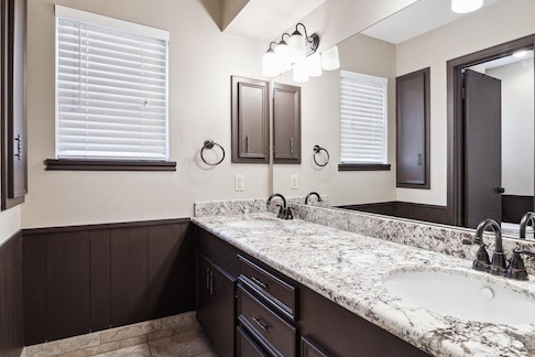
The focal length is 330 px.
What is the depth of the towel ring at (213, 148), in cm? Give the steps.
Edges: (212, 139), (212, 166)
True size ≈ 20.3 cm
Apparent size = 166 - 139 = 27 px
Distance from the camera = focal length · true size / apparent size = 330 · 20.3 / 27 = 248.1 cm
